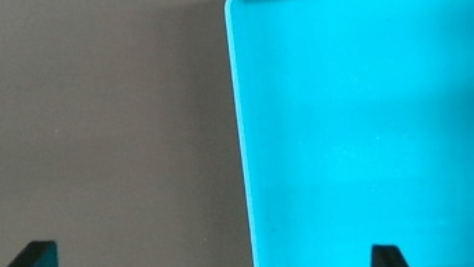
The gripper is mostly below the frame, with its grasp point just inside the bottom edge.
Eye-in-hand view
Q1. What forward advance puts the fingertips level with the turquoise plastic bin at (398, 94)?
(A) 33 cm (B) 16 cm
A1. A

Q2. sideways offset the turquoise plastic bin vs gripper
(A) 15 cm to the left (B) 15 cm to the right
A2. B

